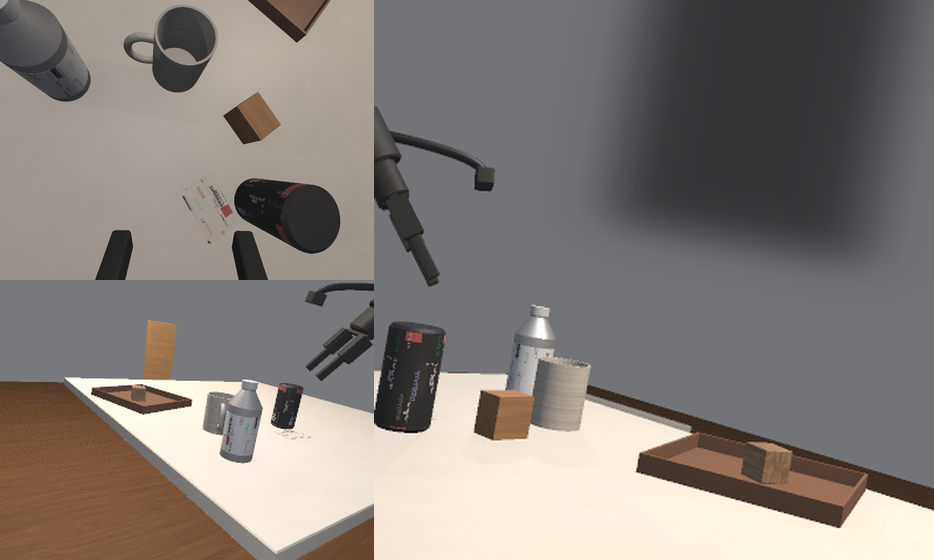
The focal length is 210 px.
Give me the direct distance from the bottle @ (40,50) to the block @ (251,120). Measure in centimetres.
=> 24 cm
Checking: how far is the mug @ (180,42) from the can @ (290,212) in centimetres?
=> 26 cm
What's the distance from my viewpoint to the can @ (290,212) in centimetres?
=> 20 cm
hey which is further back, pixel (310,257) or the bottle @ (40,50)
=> Pixel (310,257)
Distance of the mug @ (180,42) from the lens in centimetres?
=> 31 cm
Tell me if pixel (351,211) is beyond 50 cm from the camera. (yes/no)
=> No
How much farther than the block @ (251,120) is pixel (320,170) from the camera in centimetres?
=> 7 cm
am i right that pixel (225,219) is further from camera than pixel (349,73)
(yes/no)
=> No
